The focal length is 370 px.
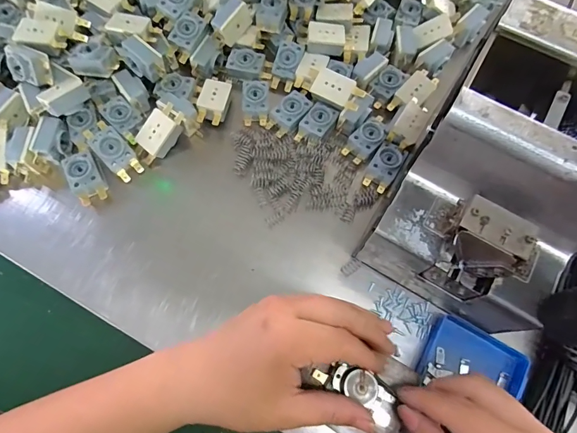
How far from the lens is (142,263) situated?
321mm

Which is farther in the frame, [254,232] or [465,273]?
[254,232]

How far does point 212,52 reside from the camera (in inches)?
14.78

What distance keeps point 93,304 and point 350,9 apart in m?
0.380

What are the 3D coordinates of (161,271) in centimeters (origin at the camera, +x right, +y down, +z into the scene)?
(-11.1, 4.8, 32.0)

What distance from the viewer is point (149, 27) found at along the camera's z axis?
1.215 feet

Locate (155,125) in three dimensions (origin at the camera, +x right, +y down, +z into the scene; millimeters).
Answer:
(-122, -84, 338)

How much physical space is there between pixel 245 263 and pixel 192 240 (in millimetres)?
53

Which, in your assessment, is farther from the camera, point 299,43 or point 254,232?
point 299,43

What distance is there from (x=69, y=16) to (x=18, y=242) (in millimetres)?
241

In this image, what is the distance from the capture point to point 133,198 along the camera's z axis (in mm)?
340

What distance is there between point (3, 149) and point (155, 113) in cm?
14.0

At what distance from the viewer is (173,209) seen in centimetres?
33.7

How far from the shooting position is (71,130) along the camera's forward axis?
1.128 ft

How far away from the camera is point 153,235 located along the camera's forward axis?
0.328 m

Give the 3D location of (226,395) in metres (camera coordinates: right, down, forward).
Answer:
(-0.039, 0.113, 0.232)

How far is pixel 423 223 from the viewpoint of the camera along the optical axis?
25.2 centimetres

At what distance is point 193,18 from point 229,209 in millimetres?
200

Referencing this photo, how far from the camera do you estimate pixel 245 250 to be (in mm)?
325

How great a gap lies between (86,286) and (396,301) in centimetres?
26.4

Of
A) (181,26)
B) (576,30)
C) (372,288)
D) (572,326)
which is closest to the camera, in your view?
(572,326)

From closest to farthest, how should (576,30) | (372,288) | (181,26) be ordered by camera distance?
(576,30)
(372,288)
(181,26)

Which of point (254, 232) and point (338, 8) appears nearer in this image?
point (254, 232)
